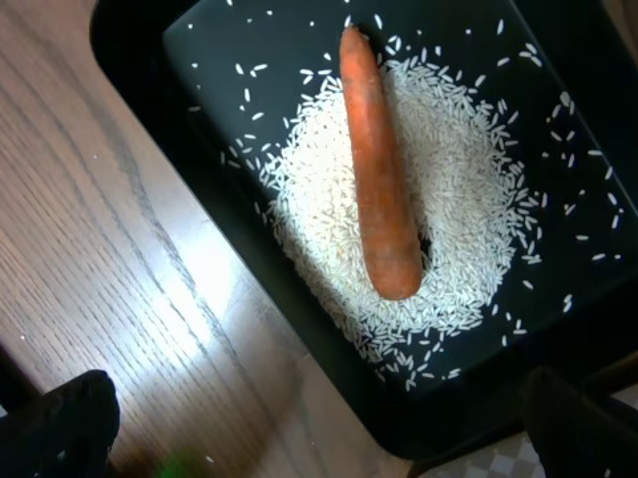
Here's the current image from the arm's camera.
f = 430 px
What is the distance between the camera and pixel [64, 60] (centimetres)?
about 23.4 centimetres
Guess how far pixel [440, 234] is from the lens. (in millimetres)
about 232 millimetres
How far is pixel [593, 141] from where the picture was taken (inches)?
about 8.6 inches
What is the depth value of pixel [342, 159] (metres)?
about 0.228 metres
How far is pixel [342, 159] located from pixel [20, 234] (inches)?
about 7.8 inches
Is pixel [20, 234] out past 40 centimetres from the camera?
no
